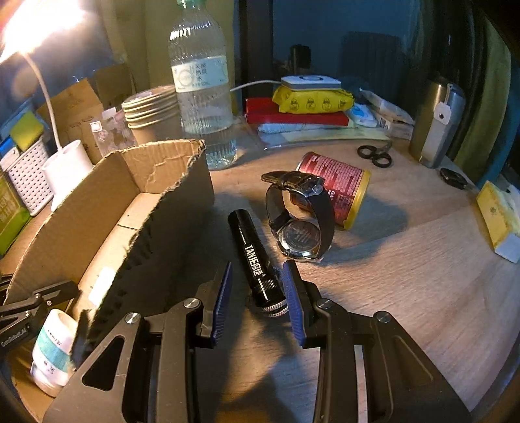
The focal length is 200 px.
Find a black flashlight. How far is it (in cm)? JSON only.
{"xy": [262, 278], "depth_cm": 12.9}
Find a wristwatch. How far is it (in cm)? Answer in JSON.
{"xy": [302, 241], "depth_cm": 16.1}
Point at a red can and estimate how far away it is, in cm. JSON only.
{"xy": [345, 181], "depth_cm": 14.7}
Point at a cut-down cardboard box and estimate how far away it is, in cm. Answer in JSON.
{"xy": [136, 215], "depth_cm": 19.3}
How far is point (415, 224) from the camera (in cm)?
17.4
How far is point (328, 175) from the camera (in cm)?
15.3
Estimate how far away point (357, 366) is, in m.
0.09
